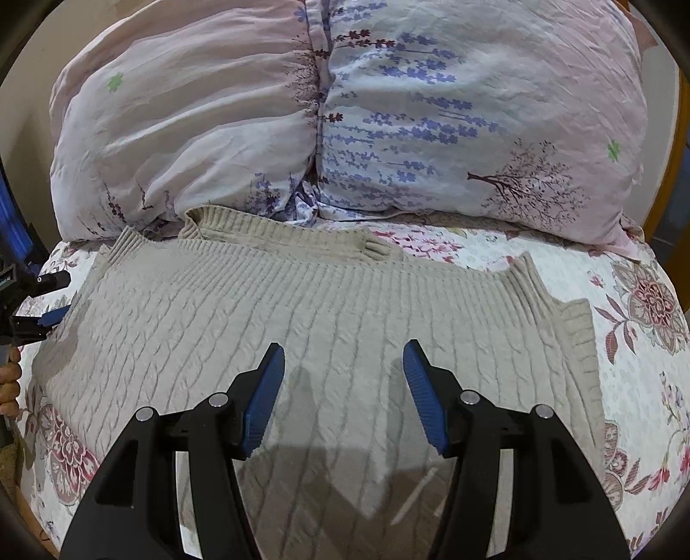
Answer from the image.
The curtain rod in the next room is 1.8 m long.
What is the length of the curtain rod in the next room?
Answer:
The curtain rod in the next room is 1.8 m long.
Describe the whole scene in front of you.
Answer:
A beige cable-knit garment is spread out on a bed with a white floral sheet. Two pillows with printed plant designs lean at the back, and black gripper fingers with blue pads reach in from the bottom. Part of another gripper and someone's fingers show at the left edge.
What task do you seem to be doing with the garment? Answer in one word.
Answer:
Folding
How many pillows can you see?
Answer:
Two pillows
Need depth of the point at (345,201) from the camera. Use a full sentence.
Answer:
The camera is separated from the point at (345,201) by 25.3 centimetres.
